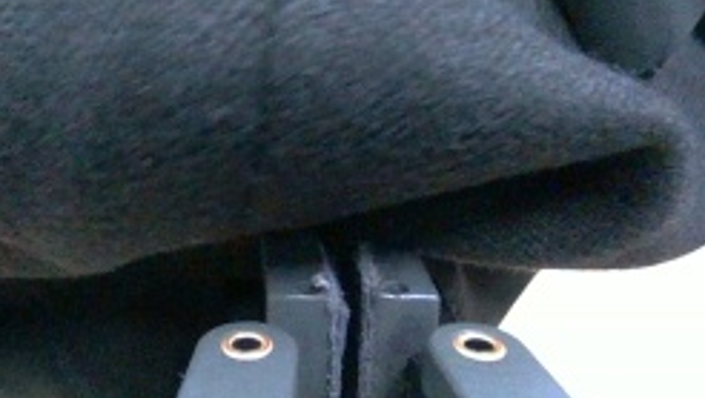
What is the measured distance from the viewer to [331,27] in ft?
0.273

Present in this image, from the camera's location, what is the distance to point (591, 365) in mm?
311

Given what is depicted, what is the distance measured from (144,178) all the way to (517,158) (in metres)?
0.053

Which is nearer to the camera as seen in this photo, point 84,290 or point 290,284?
point 290,284

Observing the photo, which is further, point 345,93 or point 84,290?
point 84,290

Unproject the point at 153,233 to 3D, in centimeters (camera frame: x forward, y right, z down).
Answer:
(9.4, -3.1, 0.5)

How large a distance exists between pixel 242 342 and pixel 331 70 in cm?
3.8

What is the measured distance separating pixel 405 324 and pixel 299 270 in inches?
0.61

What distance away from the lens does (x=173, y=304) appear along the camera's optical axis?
132 mm

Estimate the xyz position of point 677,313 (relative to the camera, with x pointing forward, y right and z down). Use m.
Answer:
(0.340, 0.164, 0.059)

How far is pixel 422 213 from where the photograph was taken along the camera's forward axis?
9.4 centimetres

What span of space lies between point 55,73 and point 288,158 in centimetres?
3.5

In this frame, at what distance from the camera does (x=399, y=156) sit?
89 millimetres

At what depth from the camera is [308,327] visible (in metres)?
0.078

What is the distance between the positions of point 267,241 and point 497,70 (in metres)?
0.039

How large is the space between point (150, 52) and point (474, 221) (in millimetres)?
52

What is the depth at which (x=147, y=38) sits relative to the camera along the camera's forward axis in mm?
81

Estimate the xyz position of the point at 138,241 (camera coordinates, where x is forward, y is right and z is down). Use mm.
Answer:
(95, -34, 7)

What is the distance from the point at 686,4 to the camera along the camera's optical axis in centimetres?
9.4

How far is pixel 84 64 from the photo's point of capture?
82 millimetres
